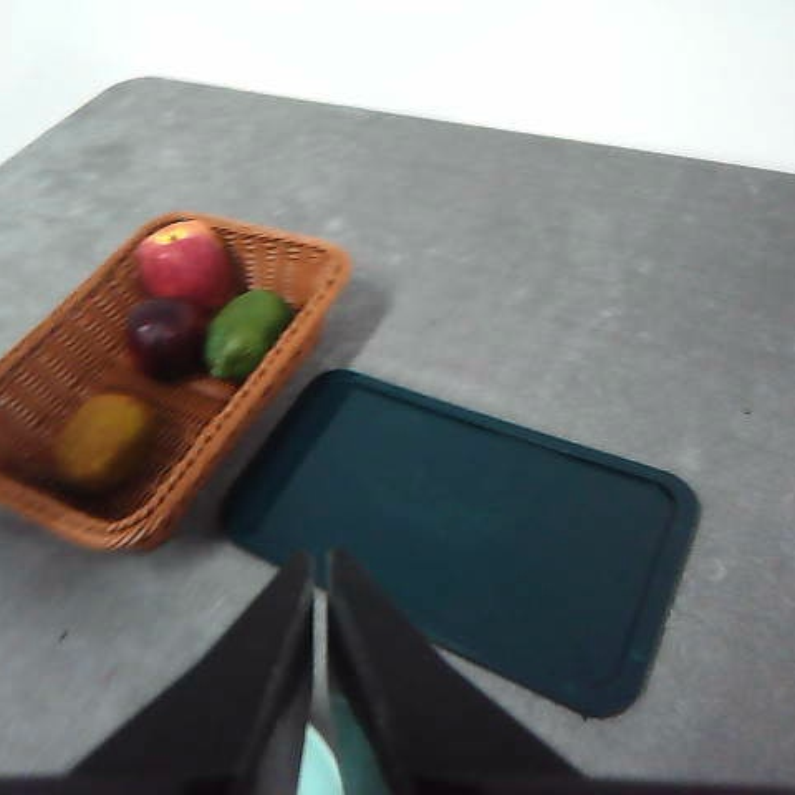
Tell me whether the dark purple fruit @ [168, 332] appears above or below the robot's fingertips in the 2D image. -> above
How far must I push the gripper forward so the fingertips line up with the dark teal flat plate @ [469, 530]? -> roughly 293 millimetres
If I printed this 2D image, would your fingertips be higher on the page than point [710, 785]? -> yep
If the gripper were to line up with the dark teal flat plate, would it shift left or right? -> right
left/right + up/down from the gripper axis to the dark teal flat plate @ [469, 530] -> 94 millimetres right, then 172 millimetres down
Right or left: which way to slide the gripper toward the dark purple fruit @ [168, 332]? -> left
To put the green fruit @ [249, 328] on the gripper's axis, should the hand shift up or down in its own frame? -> down
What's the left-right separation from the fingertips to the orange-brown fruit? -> 138 millimetres left
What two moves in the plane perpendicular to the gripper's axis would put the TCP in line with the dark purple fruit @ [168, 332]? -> 106 millimetres left, then 79 millimetres down
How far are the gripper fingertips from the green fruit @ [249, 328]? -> roughly 413 millimetres
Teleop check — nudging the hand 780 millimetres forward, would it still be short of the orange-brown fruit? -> nope
